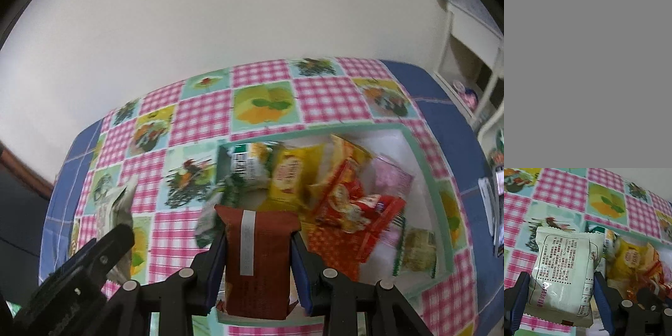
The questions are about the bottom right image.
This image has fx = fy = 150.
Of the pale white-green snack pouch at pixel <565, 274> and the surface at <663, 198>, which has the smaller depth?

the pale white-green snack pouch at pixel <565, 274>

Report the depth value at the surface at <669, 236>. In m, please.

0.438 meters

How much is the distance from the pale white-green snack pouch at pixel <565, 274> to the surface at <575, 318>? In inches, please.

1.4 inches

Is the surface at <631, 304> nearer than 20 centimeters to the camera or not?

yes

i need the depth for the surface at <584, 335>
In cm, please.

22.5 centimeters

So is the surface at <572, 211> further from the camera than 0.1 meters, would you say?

yes

